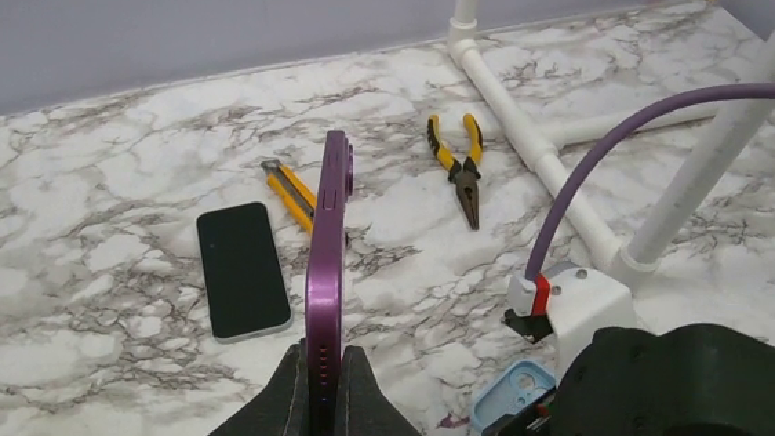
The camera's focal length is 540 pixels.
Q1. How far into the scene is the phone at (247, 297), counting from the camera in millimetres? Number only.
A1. 481

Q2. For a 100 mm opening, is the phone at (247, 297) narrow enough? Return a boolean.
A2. True

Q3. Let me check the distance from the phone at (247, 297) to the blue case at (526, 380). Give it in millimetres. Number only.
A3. 248

